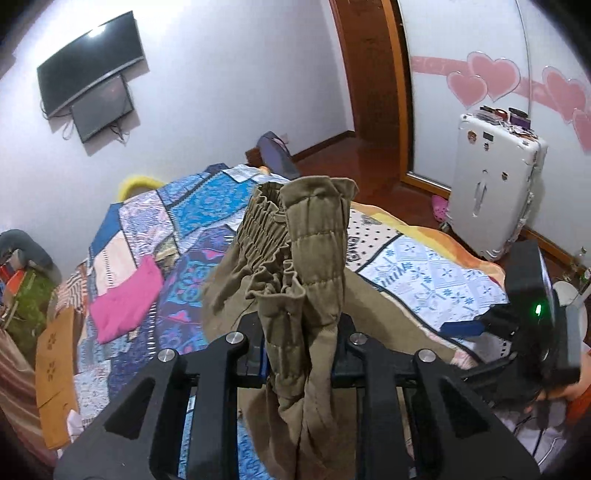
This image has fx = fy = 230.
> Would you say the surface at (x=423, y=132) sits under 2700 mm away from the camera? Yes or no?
Yes
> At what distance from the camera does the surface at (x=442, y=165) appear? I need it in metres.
About 1.135 m
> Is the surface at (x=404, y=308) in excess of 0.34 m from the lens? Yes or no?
No
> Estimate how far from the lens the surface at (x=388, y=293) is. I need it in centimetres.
About 28.0 cm
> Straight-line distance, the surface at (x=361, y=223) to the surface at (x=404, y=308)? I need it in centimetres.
About 20.2 cm
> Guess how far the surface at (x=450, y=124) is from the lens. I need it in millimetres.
About 933 mm
